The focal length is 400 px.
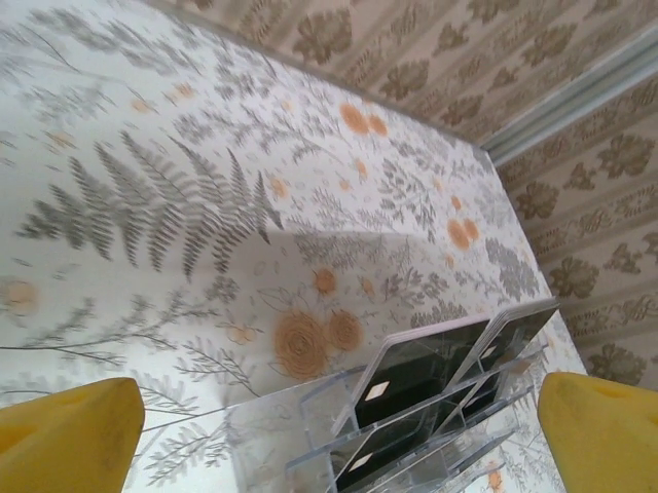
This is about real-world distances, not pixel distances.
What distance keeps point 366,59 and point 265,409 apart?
1.297 feet

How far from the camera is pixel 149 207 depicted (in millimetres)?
234

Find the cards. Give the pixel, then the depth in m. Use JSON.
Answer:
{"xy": [415, 368], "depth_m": 0.178}

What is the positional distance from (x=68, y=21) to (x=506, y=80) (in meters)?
0.527

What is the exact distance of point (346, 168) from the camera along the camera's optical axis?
1.262 feet

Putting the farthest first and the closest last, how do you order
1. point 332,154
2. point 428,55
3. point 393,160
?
point 428,55 → point 393,160 → point 332,154

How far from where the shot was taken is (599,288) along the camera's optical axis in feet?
1.966

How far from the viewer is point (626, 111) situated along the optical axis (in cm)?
58.7

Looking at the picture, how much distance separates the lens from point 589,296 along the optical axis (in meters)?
0.609

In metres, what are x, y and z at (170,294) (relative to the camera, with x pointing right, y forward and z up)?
(-0.090, 0.221, -0.026)

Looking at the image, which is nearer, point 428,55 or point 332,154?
point 332,154

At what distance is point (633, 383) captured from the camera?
56.1 cm

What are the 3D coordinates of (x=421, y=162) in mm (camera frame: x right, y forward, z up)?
(109, 493, 104)

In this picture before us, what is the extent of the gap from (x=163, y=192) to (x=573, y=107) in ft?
2.081

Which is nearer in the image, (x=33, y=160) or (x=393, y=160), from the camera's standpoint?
(x=33, y=160)

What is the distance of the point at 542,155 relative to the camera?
674 millimetres

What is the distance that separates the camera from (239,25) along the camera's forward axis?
38.0 centimetres

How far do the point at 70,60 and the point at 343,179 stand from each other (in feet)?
0.726
